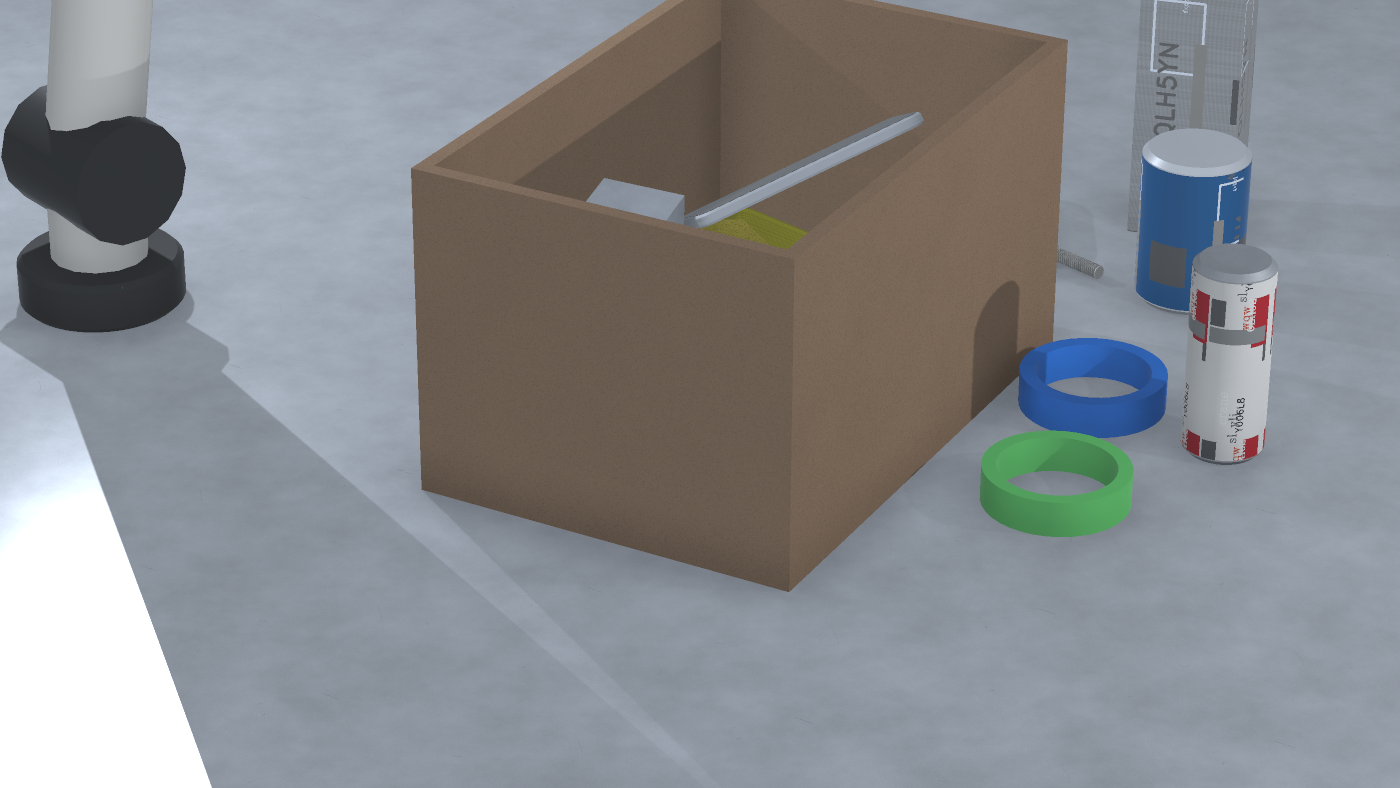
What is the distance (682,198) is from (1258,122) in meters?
0.684

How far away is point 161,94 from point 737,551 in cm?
85.7

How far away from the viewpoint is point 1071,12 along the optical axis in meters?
3.175

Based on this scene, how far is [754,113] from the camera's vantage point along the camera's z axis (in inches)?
105.33

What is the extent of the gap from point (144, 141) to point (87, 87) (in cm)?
5.2

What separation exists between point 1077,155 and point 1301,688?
756mm

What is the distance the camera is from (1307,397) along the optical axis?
8.452 feet

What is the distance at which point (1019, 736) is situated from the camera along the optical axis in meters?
2.207

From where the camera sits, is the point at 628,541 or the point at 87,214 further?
the point at 87,214

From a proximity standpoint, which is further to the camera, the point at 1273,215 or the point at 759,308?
the point at 1273,215

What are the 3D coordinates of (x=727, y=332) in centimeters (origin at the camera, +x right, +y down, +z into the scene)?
(1.6, -3.6, 229.3)

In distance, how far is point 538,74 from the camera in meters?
3.057

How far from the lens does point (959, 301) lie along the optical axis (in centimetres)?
248.2

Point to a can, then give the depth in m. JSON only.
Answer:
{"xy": [1187, 209], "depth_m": 2.644}

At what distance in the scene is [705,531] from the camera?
2362 mm

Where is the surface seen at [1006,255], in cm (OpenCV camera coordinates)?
(19.8, -8.9, 253.4)

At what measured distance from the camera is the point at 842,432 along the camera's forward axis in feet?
7.760
